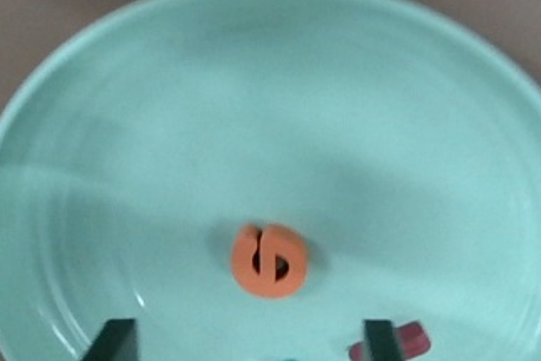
Give the lateral move that would center the gripper on the green plate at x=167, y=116. Report lengths in inches. 1.1 left
What up/down adjustment of the end effector, in its own frame, centers it on the green plate (inches)? 2.2 up
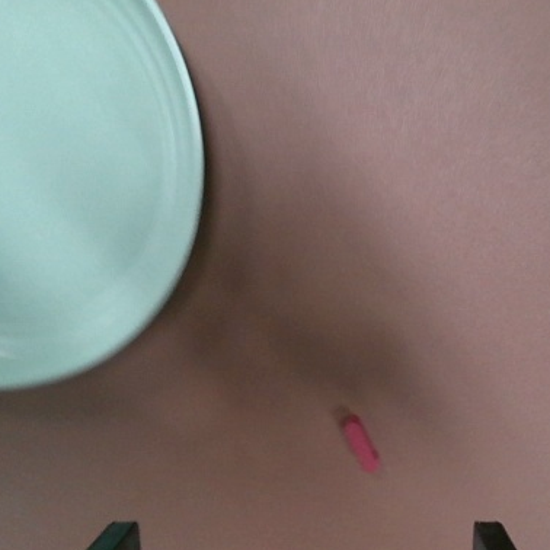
Give the lateral move that would center the gripper on the green plate at x=150, y=278. Report lengths in inches. 2.7 left
What up/down adjustment of the end effector, in its own frame, centers it on the green plate at x=150, y=278 (inches)? 2.9 up
